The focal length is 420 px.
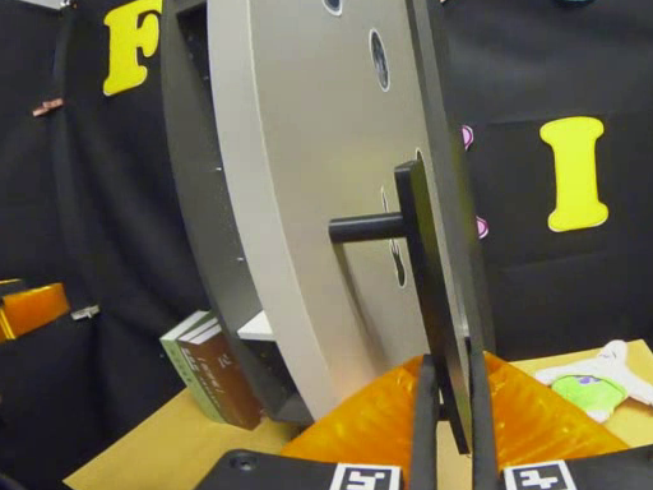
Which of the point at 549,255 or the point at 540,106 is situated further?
the point at 549,255

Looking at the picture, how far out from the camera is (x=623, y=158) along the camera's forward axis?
0.827m

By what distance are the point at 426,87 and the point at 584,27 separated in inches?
28.94

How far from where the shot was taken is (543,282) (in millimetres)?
993

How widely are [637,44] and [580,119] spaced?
0.305 m

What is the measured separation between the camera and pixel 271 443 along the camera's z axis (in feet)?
2.622

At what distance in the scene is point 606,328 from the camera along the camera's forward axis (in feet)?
3.284

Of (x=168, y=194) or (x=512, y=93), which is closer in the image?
(x=512, y=93)

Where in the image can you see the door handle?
[427,290]

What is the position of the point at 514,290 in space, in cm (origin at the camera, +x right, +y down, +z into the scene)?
(49.4, 15.3, 101.8)

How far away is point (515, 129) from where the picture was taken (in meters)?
0.872

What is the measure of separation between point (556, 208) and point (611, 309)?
41.5 centimetres

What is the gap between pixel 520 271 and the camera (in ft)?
3.266

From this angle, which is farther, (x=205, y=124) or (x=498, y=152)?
(x=498, y=152)

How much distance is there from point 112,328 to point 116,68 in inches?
35.86

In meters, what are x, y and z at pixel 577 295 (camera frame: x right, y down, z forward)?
(0.678, 0.189, 0.986)

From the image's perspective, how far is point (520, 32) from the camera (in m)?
0.783

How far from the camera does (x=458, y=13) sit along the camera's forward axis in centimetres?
80.2
